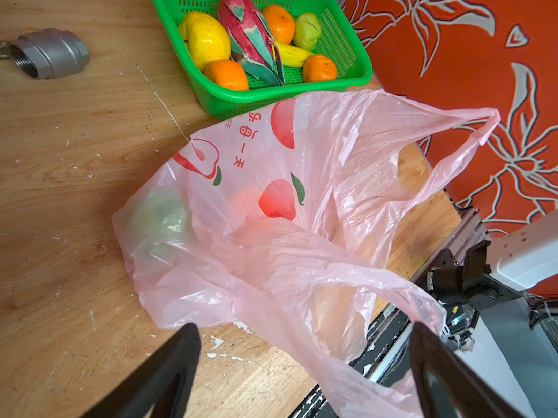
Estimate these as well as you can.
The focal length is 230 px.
[request] Estimate depth: the dragon fruit at (x=249, y=40). Roughly is fine.
[reply] It's 15 inches away.
[request] The green fruit at (x=161, y=220) or pixel (x=50, y=135), which one's closer?
[reply] The green fruit at (x=161, y=220) is closer.
[request] the depth at pixel (x=46, y=237)? Roughly is fine.
[reply] 11 inches, roughly.
[request] Is the distance from the camera to pixel (x=111, y=172) greater than the distance to pixel (x=327, y=19)? Write 1 for yes and 0 for no.
[reply] 0
[request] How far does the camera sit from pixel (x=188, y=223)? Roughly is fine.
[reply] Around 10 inches.
[request] Under 4.6 inches from the camera, pixel (x=157, y=207)? Write 1 for yes and 0 for no.
[reply] 0
[request] Estimate the real-world distance between the green fruit at (x=161, y=220) and the dragon fruit at (x=249, y=40). Roughly is fine.
[reply] ~12 inches
